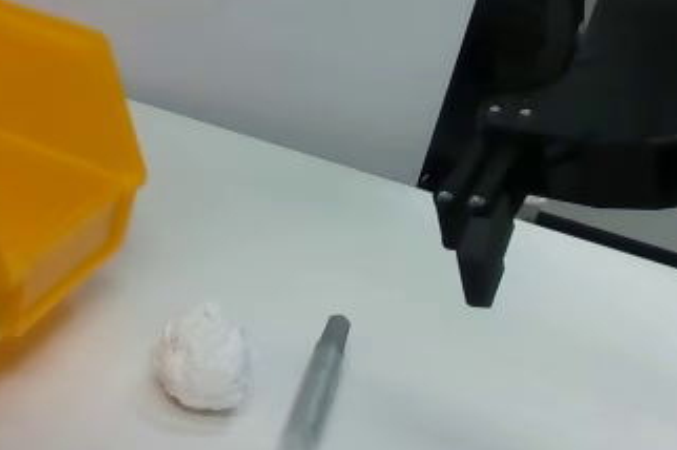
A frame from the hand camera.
Do you know how wide the paper ball is? A rough figure will do.
0.04 meters

Distance of the paper ball from the lens?
a) 1.01 meters
b) 0.52 meters
c) 3.73 meters
d) 1.94 meters
b)

